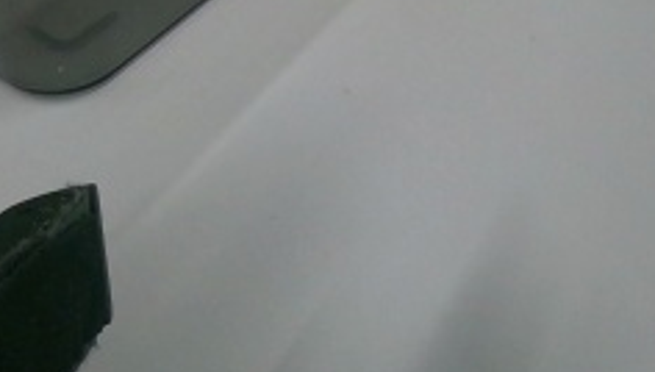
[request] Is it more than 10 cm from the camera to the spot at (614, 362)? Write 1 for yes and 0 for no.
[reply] 1
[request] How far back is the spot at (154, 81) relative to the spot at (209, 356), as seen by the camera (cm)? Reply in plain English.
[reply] Taking the spot at (209, 356) as the reference, the spot at (154, 81) is farther away by 4.6 cm.
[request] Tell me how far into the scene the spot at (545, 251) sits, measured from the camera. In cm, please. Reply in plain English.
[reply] The spot at (545, 251) has a depth from the camera of 16.7 cm.
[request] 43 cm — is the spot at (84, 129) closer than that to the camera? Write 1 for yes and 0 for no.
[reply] 1
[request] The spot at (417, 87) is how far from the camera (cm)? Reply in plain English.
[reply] The depth of the spot at (417, 87) is 19.8 cm.
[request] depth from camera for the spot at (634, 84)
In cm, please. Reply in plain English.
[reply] The spot at (634, 84) has a depth from the camera of 20.5 cm.
